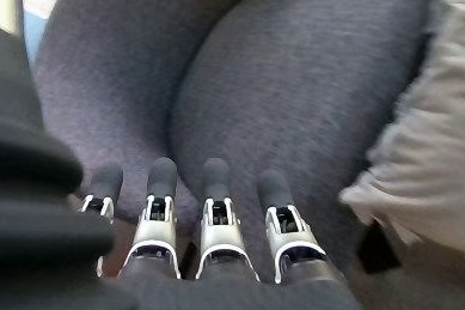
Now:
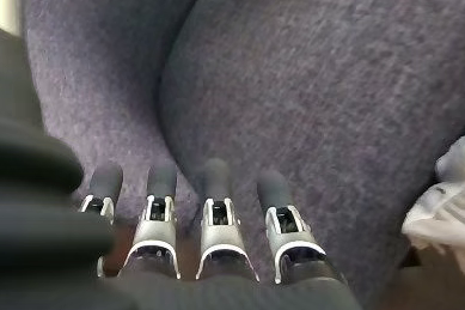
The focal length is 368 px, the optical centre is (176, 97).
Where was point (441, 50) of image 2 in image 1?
[356, 69]
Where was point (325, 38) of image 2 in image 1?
[283, 69]
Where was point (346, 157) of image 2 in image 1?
[298, 151]
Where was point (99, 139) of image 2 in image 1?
[119, 160]
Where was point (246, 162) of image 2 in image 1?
[232, 167]
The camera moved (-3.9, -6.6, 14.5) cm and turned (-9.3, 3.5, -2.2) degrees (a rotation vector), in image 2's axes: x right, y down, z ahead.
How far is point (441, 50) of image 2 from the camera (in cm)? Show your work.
Same point in image 1: (356, 69)
Lens distortion: too large to triangulate
Depth by eye ≈ 35.8 cm
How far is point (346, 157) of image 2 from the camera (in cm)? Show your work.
Same point in image 1: (298, 151)
Lens distortion: small
Without the rotation = (298, 151) rotated by (9.3, -3.5, 2.2) degrees = (271, 95)
Shift in x = 271 − 346 = -75 px
Pixels from centre = 271 − 176 = 95 px
Depth = (focal length × move right − pixels from centre × move ahead) ÷ shift = (368 × (-3.9) − 95 × 14.5) ÷ (-75) = (-1435.2 − 1377.5) ÷ (-75) = -2812.7 ÷ (-75) = 37.5 cm
